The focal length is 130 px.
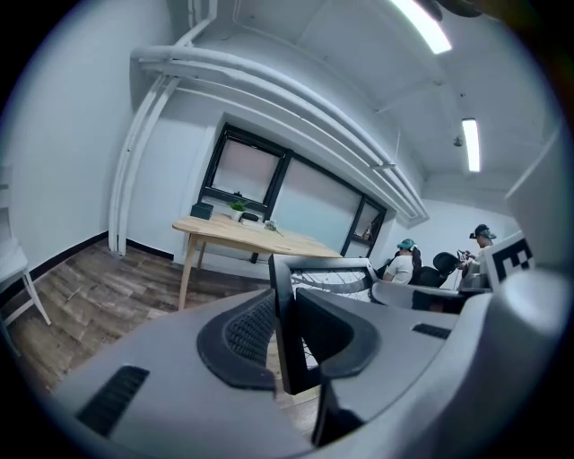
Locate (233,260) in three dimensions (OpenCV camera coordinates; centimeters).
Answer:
(-74.1, 47.7, 180.1)

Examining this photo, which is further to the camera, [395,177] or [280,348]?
[395,177]

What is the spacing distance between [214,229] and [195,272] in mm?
911

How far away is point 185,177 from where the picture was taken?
1148 millimetres

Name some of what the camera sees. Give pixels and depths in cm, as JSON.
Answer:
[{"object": "table", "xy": [243, 236], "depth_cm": 87.0}]

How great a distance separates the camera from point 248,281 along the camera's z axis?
61.93 inches

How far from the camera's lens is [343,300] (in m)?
0.088

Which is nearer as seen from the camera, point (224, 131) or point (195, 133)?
point (195, 133)

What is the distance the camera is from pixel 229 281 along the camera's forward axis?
55.94 inches

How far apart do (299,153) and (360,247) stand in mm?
2418

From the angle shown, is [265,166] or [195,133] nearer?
[195,133]

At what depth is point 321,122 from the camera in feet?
3.885

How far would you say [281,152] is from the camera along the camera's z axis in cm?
168.8

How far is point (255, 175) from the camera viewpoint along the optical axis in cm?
179.7

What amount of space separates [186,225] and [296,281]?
795 millimetres

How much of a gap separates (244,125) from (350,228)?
8.100 ft

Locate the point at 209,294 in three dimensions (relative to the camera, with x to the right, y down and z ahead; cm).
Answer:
(-73.7, 65.3, 111.5)

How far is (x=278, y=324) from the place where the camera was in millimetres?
101
